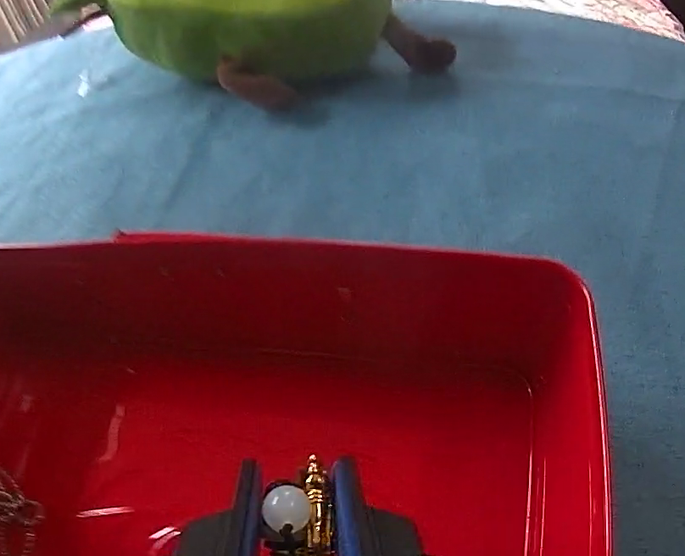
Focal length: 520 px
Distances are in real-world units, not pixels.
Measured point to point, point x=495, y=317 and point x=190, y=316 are 4 inches apart.
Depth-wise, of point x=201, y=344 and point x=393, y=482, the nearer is point x=393, y=482.
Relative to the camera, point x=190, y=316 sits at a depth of 7 inches.
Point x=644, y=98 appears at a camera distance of 12 inches.
